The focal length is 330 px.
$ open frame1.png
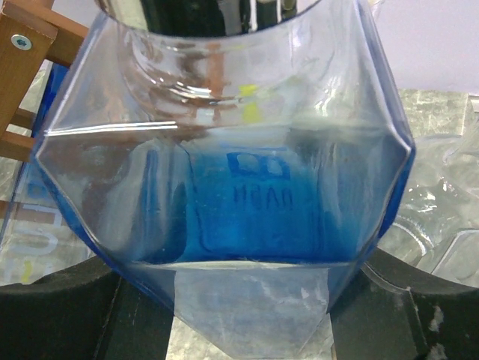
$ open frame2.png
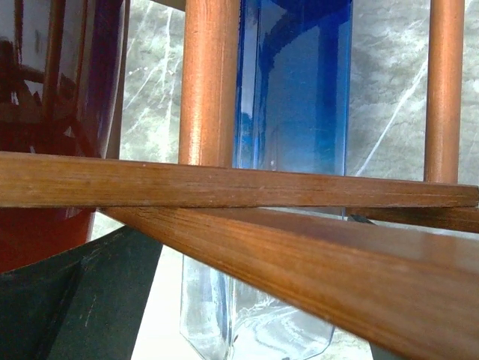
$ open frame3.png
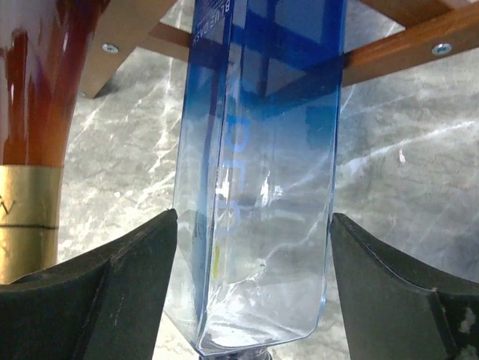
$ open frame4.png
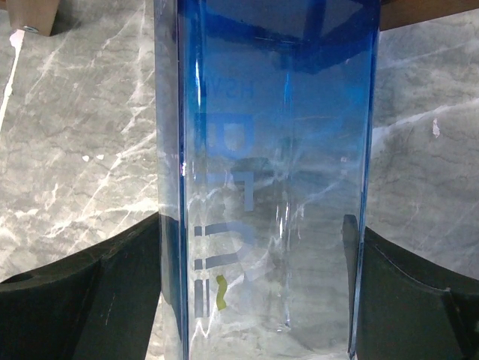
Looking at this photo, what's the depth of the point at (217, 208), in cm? 12.6 cm
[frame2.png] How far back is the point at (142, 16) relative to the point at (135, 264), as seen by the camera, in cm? 13.8 cm
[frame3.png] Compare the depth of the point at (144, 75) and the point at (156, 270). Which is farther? The point at (144, 75)
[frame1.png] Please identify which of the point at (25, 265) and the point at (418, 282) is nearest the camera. The point at (418, 282)
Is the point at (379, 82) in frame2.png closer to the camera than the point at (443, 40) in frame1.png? Yes
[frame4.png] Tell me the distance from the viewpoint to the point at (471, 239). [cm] 15.8 cm
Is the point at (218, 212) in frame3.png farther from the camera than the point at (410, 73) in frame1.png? No
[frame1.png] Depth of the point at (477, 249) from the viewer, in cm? 11.7 cm
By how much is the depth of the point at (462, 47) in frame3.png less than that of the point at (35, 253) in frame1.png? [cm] 11.5 cm
